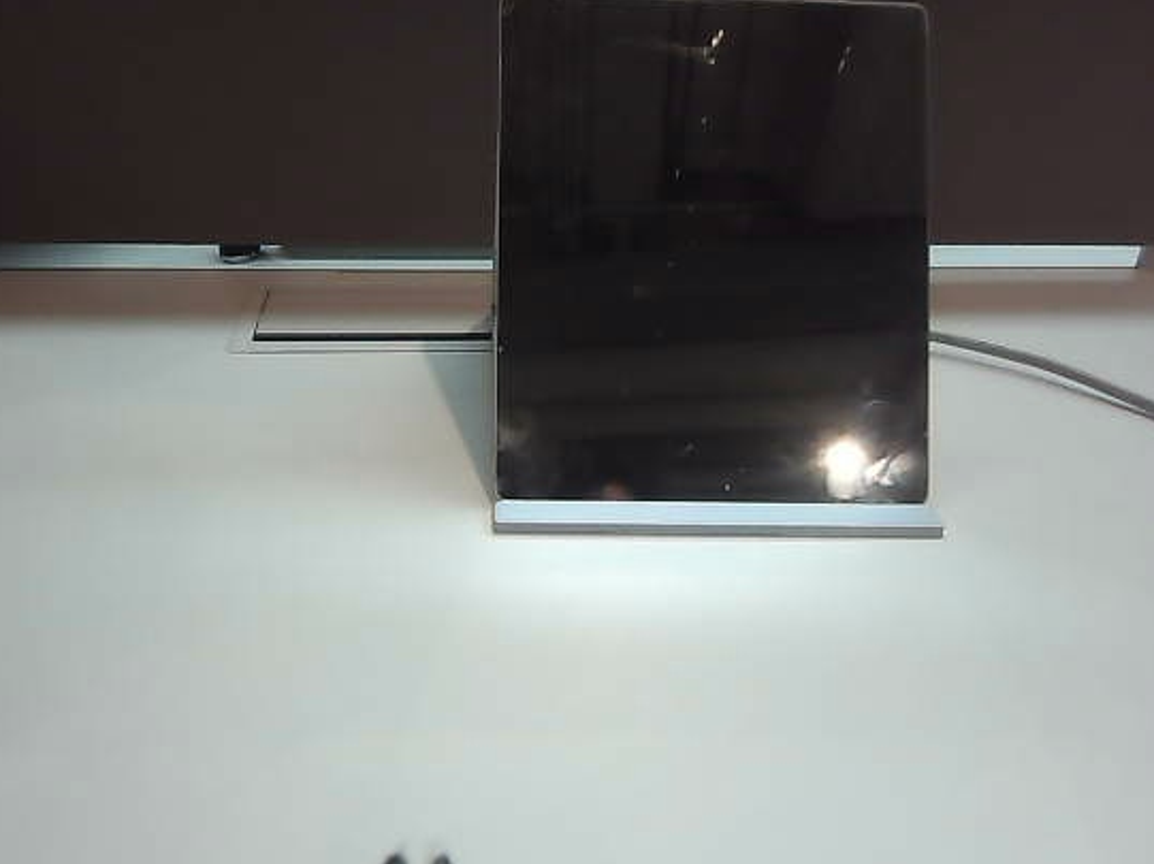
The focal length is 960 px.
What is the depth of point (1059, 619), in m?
0.377
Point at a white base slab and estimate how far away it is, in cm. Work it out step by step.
Pixel: (513, 517)
Opposite edges: (495, 516), (939, 522)
Apparent span = √((939 − 495)² + (522 − 516)²) = 444 px
Actual span ≈ 19.7 cm
Depth = focal length × actual span ÷ apparent span = 960 × 19.7 ÷ 444 = 42.6 cm
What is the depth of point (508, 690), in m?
0.337
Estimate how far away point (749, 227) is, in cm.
44.6
